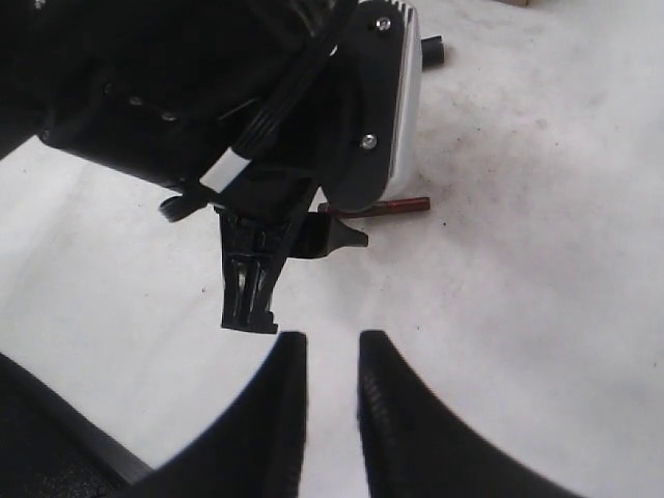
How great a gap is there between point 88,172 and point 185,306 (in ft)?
0.451

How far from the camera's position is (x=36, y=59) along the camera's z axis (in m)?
0.138

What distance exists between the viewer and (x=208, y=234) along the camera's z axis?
370mm

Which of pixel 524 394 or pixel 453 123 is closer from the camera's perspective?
pixel 524 394

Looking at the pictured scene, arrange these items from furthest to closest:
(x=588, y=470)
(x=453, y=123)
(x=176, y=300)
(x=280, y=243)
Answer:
(x=176, y=300) → (x=453, y=123) → (x=588, y=470) → (x=280, y=243)

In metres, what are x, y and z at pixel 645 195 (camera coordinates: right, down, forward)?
(0.184, -0.017, 0.301)

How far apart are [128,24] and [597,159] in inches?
10.94

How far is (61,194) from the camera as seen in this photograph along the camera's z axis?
16.01 inches

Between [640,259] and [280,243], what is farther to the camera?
[640,259]

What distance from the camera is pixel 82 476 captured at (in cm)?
35.7

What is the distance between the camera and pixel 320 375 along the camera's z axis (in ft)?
1.100

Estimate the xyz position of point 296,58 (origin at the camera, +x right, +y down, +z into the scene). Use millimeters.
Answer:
(-11, -51, 156)

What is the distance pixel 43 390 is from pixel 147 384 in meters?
0.088

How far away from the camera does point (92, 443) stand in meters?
0.365

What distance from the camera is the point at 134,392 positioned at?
0.366 m

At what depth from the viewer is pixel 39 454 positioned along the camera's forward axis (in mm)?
367

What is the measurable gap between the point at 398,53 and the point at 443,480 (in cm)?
14.3

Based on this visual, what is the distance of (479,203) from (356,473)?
0.615ft

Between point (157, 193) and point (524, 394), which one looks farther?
point (157, 193)

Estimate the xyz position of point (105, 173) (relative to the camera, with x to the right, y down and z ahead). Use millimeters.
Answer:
(-178, -40, 399)

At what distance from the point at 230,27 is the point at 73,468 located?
35.0 cm

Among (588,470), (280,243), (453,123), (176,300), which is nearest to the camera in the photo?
(280,243)

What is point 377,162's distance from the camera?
16.9 cm
